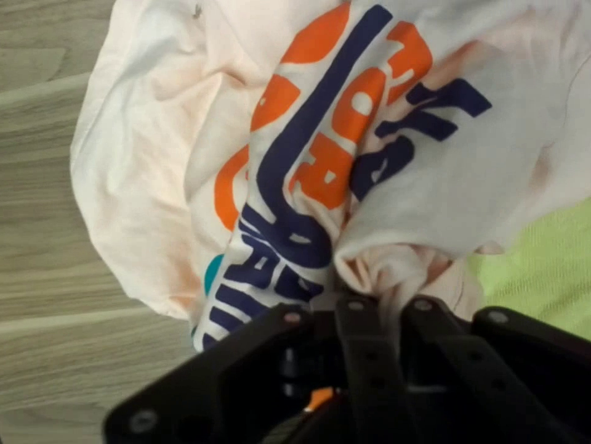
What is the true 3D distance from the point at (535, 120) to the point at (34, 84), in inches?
About 12 in.
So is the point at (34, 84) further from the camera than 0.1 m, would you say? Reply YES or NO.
YES.
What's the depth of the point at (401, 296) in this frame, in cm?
About 14 cm.
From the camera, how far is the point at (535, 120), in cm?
About 16 cm.
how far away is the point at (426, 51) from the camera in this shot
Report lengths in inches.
About 6 in.
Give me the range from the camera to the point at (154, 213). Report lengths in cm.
About 30 cm.
